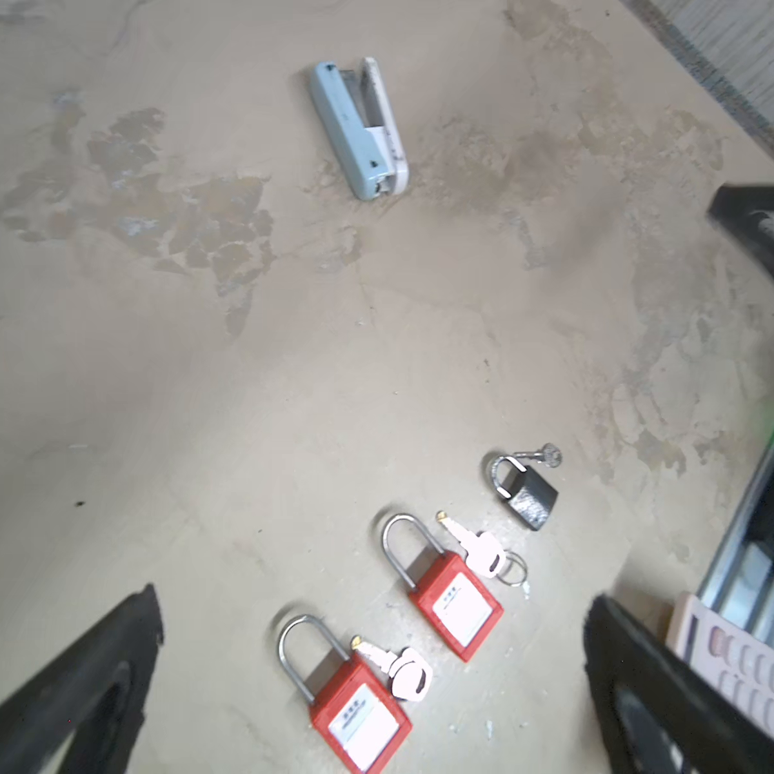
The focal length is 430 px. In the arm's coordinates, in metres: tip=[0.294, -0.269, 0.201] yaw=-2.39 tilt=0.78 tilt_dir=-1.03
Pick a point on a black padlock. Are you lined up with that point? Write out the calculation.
Black padlock: pixel (531, 498)
Going straight down, the gripper lands at: (305, 554)
Error right in the picture ≈ 0.153 m
Error up in the picture ≈ 0.032 m
Picture right, in the arm's axes = (cos(yaw), sin(yaw)) = (cos(-2.39), sin(-2.39)) = (-0.731, -0.683)
Picture up, in the arm's axes = (-sin(yaw), cos(yaw)) = (0.683, -0.731)
Move = error right × picture right + error up × picture up = 0.153 × (-0.731, -0.683) + 0.032 × (0.683, -0.731) = (-0.090, -0.128) m
Target = tip + move = (0.294, -0.269) + (-0.090, -0.128) = (0.204, -0.397) m
Distance to move = √((-0.090)² + (-0.128)²) = 0.156 m
Lined up (within 0.02 m)? 0.156 ≥ 0.02, so no
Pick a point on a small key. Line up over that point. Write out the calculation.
Small key: pixel (484, 552)
Going straight down, the gripper lands at: (305, 554)
Error right in the picture ≈ 0.120 m
Error up in the picture ≈ -0.001 m
Picture right, in the arm's axes = (cos(yaw), sin(yaw)) = (cos(-2.39), sin(-2.39)) = (-0.731, -0.683)
Picture up, in the arm's axes = (-sin(yaw), cos(yaw)) = (0.683, -0.731)
Move = error right × picture right + error up × picture up = 0.120 × (-0.731, -0.683) + (-0.001) × (0.683, -0.731) = (-0.088, -0.081) m
Target = tip + move = (0.294, -0.269) + (-0.088, -0.081) = (0.206, -0.350) m
Distance to move = √((-0.088)² + (-0.081)²) = 0.120 m
Already lined up (within 0.02 m)? 0.120 ≥ 0.02, so no
